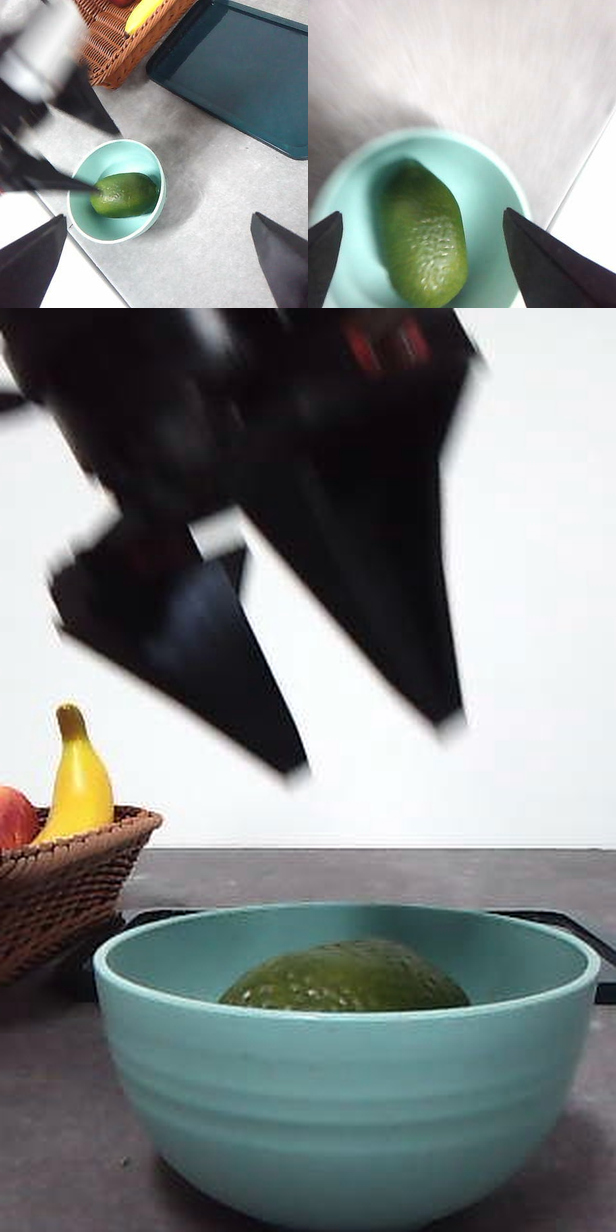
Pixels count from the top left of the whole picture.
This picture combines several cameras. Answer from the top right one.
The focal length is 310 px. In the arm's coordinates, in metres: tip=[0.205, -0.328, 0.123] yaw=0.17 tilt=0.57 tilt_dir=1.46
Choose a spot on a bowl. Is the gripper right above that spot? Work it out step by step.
Bowl: pixel (488, 184)
Spot straight below the gripper: (409, 213)
Offset right in the image ≈ 0.052 m
Offset up in the image ≈ 0.018 m
Image right, in the arm's axes = (cos(yaw), sin(yaw)) = (cos(0.17), sin(0.17)) = (0.986, 0.169)
Image up, in the arm's axes = (-sin(yaw), cos(yaw)) = (-0.169, 0.986)
Move = offset right · image right + offset up · image up = 0.052 · (0.986, 0.169) + 0.018 · (-0.169, 0.986) = (0.048, 0.027) m
Goal = tip + move = (0.205, -0.328) + (0.048, 0.027) = (0.253, -0.301) m
Length of the move = √(0.048² + 0.027²) = 0.055 m
Lined up (within 0.02 m)? 0.055 ≥ 0.02, so no
